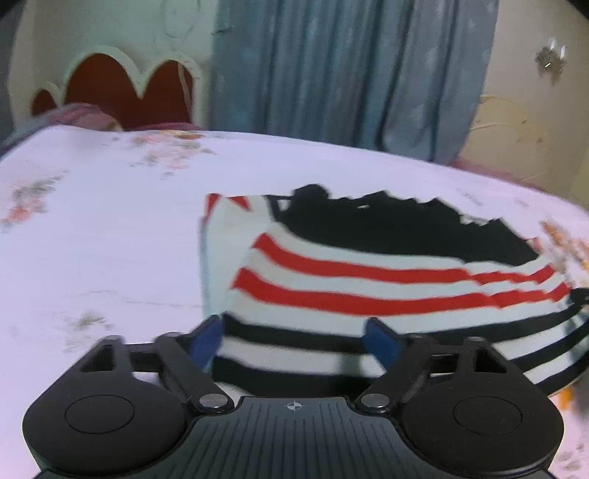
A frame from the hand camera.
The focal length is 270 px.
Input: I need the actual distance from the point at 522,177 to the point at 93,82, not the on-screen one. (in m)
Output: About 2.998 m.
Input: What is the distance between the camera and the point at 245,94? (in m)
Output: About 1.208 m.
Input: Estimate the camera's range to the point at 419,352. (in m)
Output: About 0.081 m.
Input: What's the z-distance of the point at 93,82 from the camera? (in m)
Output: About 1.030 m.
